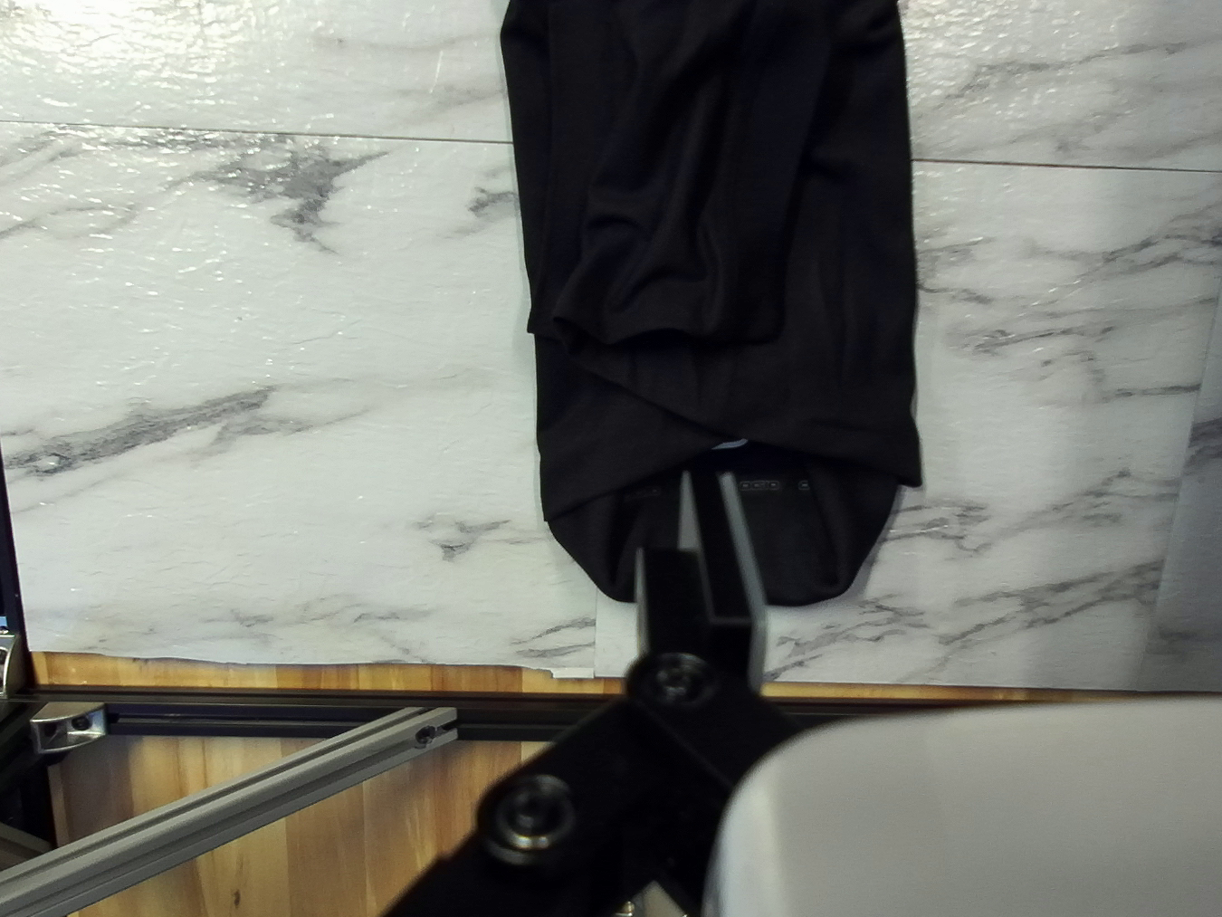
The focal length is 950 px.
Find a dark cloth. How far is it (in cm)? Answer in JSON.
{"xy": [708, 109], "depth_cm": 41.4}
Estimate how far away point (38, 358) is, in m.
0.473
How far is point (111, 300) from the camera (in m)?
0.467
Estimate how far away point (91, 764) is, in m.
0.540
